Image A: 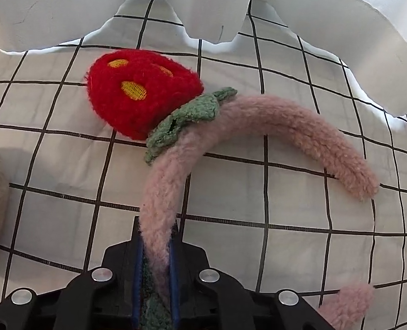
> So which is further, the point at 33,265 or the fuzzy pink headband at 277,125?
the fuzzy pink headband at 277,125
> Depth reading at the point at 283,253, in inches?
5 inches
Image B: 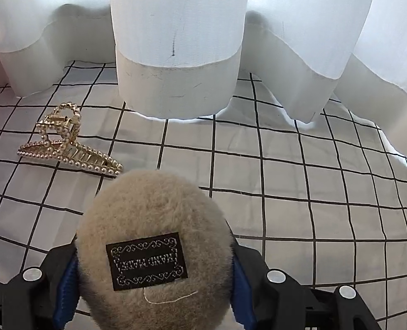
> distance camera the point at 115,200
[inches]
3 inches
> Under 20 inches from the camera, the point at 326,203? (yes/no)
yes
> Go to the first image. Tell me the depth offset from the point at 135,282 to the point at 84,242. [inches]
2 inches
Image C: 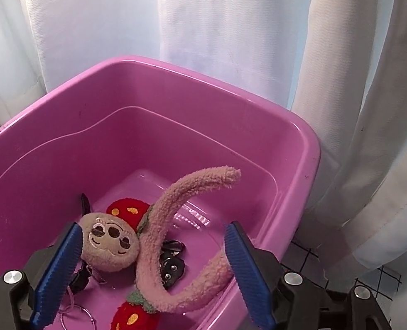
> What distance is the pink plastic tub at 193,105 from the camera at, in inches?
10 inches
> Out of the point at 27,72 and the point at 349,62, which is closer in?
the point at 349,62
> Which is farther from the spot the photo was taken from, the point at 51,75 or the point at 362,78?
the point at 51,75
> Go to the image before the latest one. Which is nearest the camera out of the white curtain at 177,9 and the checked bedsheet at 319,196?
the white curtain
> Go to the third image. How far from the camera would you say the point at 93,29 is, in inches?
10 inches
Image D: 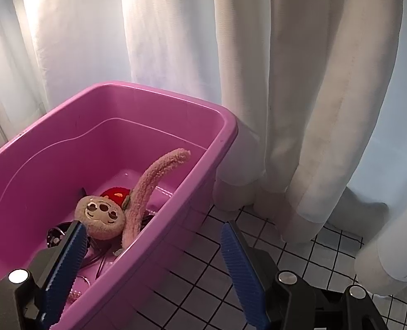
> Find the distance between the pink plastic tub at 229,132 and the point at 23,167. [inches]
11 inches
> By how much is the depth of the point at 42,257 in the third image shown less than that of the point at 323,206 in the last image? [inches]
9 inches
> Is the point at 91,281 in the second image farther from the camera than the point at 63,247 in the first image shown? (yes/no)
no
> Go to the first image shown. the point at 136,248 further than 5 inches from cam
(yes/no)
no
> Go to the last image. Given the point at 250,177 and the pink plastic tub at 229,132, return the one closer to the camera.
the pink plastic tub at 229,132
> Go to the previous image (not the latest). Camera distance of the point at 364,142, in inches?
8 inches
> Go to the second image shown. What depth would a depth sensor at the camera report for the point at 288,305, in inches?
3 inches
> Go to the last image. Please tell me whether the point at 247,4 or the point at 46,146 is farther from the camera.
the point at 46,146
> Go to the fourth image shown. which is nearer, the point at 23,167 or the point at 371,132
the point at 371,132
